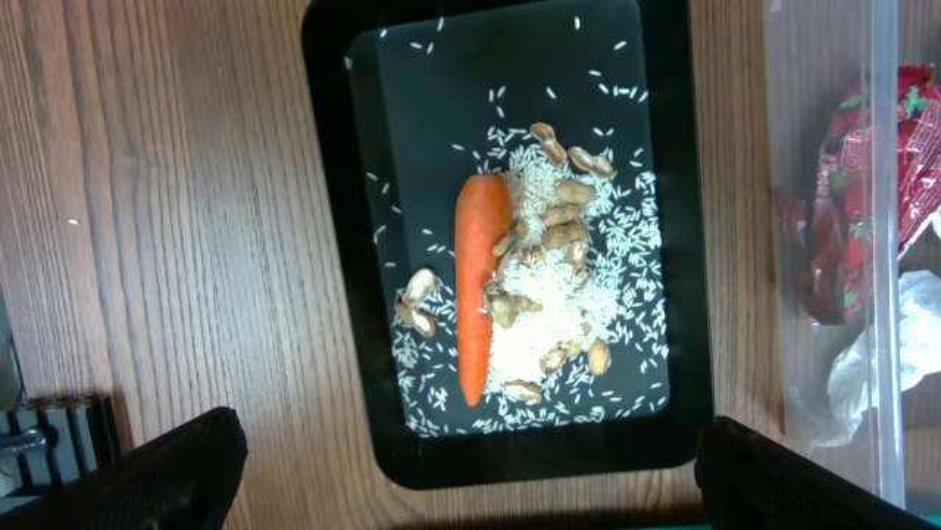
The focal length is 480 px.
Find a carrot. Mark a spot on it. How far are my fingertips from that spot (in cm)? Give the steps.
Where the fingertips would meet: pixel (467, 435), depth: about 9.5 cm
Carrot: pixel (485, 203), depth: about 25.4 cm
Forward = object depth - fingertip depth = 25.4 - 9.5 = 15.9 cm
Right of the fingertips: about 0.8 cm
Down from the fingertips: about -6.7 cm
Distance = sqrt(forward^2 + right^2 + down^2) = sqrt(15.9^2 + 0.8^2 + (-6.7)^2) = 17.3 cm
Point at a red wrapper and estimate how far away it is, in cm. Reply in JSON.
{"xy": [825, 221], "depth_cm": 24.1}
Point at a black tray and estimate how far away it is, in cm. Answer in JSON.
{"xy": [644, 442], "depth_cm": 29.0}
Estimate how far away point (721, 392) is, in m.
0.293
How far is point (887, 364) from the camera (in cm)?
18.8
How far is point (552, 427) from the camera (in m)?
0.298
